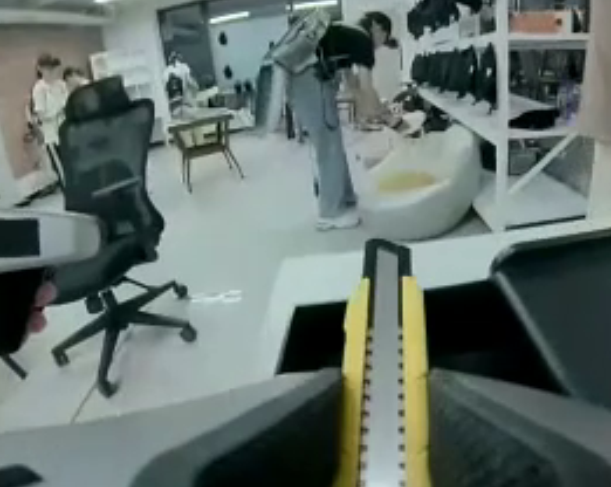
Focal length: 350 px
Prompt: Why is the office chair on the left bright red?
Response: The office chair on the left is black, not bright red.

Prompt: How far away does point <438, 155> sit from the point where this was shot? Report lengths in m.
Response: 1.94 metres

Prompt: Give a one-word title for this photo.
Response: Workspace

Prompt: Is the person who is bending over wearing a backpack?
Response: Yes, they are.

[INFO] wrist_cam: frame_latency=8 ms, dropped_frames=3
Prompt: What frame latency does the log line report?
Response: 8 ms

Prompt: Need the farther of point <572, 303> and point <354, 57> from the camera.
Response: point <354, 57>

